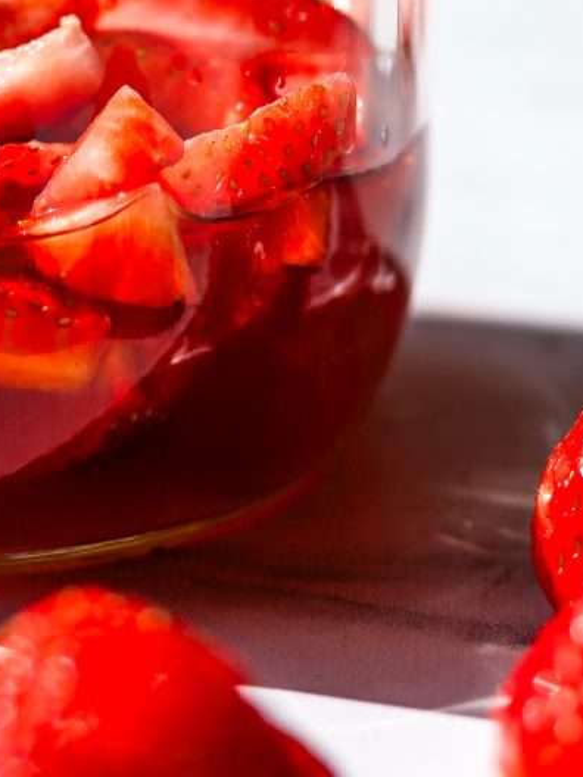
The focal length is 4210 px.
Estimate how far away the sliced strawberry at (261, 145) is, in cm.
48.3
